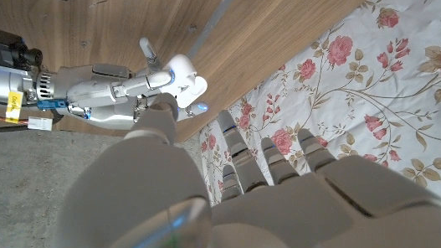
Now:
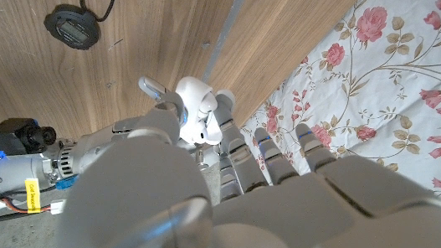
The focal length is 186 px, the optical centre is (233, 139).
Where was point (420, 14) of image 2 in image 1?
[375, 52]
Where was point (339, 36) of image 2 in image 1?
[313, 53]
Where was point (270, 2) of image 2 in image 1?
[258, 6]
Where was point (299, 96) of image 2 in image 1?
[272, 99]
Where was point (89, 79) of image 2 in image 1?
[62, 31]
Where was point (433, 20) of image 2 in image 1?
[383, 59]
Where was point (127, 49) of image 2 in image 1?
[110, 12]
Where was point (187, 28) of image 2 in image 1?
[175, 8]
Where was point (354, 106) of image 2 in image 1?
[315, 118]
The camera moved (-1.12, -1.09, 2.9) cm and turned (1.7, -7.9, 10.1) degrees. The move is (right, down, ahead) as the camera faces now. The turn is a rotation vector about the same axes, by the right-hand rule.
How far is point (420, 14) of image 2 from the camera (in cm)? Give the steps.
In image 1: (375, 52)
Lens distortion: small, but non-square pixels can throw off triangulation
Depth ~ 33.7 cm
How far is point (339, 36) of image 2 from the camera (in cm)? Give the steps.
In image 1: (313, 53)
Lens distortion: small, but non-square pixels can throw off triangulation
Depth ~ 46.0 cm
